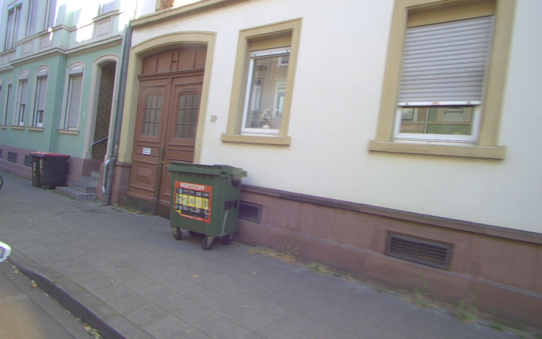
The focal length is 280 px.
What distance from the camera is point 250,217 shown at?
16.9 ft

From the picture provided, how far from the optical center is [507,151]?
10.5 ft

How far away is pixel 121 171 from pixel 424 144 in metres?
6.99

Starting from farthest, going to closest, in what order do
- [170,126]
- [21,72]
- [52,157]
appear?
[21,72] → [52,157] → [170,126]

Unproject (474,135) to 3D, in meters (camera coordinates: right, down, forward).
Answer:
(2.69, -0.53, 3.70)

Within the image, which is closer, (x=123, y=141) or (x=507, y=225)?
(x=507, y=225)

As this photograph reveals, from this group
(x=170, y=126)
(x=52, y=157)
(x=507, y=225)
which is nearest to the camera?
(x=507, y=225)

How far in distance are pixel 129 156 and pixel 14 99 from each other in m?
8.22

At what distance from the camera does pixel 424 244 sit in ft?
11.7

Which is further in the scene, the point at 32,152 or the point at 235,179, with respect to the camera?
the point at 32,152

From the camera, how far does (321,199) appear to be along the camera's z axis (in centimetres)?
437

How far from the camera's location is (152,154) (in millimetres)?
7006

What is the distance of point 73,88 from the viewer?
9464mm

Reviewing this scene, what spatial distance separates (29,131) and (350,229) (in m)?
12.4

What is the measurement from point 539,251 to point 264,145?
3.89 metres

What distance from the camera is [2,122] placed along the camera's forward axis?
1285 cm

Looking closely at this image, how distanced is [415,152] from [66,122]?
35.5 feet

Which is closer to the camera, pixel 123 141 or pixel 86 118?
pixel 123 141

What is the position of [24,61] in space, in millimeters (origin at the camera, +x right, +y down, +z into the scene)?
(-9585, -4323, 10804)

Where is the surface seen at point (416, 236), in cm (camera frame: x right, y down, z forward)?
(188, 74, 363)

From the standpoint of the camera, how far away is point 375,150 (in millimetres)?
3964

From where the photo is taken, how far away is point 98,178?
8.37 meters

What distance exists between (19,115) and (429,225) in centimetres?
1500
